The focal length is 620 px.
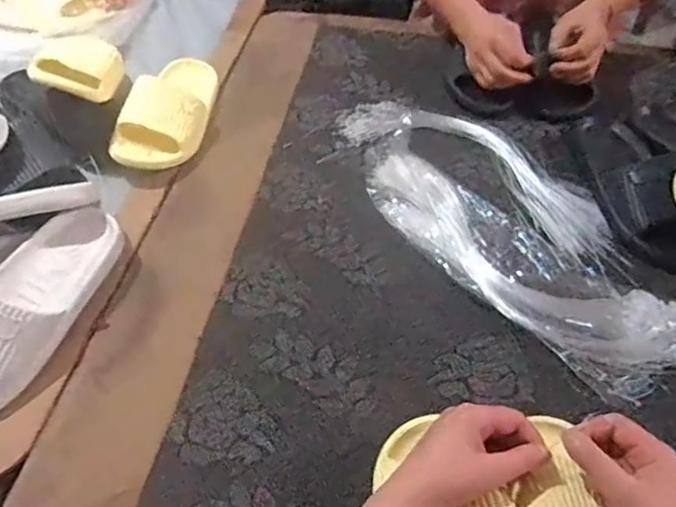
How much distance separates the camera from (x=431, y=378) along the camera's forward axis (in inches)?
25.18

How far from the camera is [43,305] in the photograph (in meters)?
0.669

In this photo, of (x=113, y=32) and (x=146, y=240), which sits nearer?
(x=146, y=240)

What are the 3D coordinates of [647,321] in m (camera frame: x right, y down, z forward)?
(0.321, 0.071, 0.649)

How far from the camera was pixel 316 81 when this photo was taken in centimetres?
98.2

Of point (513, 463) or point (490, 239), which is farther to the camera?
point (490, 239)

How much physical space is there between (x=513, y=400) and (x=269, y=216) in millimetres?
362

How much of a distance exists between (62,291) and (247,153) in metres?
0.315

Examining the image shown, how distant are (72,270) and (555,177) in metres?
0.605

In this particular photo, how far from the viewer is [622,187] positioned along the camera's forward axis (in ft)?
2.508

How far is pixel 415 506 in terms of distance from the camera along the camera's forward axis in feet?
1.589

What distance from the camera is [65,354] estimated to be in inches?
25.57

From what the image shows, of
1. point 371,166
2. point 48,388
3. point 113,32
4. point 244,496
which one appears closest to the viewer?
point 244,496

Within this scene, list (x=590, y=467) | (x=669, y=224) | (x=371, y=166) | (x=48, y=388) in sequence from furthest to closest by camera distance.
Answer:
(x=371, y=166), (x=669, y=224), (x=48, y=388), (x=590, y=467)

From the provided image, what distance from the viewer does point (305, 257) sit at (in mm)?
741

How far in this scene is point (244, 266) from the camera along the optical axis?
2.391 ft

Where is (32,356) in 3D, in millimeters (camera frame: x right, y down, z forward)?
(-301, 101, 608)

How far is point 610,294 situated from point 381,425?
0.294m

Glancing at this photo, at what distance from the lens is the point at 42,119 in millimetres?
880

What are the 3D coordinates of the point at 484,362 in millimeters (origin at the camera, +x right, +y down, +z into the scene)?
(151, 113, 646)

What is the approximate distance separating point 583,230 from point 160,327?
1.677 feet

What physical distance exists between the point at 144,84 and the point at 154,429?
45.2 cm

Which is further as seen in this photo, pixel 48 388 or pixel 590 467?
pixel 48 388
